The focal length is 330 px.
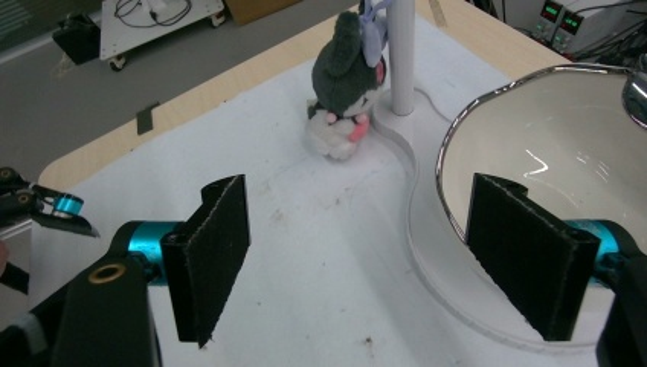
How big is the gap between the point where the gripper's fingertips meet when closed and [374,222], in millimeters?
162

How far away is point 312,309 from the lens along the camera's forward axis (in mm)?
244

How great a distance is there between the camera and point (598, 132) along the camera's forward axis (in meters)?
0.193

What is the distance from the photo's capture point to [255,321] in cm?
24.8

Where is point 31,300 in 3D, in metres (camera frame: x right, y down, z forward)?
(-0.269, 0.107, 0.305)

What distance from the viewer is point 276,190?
307mm

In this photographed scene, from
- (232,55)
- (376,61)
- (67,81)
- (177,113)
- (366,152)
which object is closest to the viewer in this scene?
(376,61)

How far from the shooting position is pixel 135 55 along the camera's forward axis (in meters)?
1.724

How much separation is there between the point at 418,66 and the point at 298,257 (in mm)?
237

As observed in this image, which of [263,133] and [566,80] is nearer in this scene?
[566,80]

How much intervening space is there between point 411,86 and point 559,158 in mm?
125

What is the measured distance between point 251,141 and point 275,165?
47mm

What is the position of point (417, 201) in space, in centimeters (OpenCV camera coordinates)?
(7.3, 1.3, 25.5)

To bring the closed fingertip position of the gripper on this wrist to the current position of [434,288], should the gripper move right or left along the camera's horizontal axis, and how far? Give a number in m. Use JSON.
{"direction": "right", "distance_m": 0.067}

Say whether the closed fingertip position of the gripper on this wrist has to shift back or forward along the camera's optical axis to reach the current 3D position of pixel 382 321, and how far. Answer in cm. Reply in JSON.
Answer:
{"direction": "forward", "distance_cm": 11.7}

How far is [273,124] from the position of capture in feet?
1.165

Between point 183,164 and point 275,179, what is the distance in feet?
0.368

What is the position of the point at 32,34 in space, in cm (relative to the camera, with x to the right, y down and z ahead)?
(-183.7, -95.1, 209.2)

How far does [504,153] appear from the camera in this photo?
22.7cm

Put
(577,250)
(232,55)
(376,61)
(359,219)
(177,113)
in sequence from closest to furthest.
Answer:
(577,250) < (376,61) < (359,219) < (177,113) < (232,55)

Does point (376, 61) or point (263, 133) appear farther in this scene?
point (263, 133)

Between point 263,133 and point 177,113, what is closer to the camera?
point 263,133

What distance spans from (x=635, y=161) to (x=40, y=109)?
219.0 cm

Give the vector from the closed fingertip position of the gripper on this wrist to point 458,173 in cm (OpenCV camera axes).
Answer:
(8.0, -1.5, 10.4)

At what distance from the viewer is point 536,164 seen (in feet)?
0.744

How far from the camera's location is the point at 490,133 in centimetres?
21.8

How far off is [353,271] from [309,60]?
0.264 m
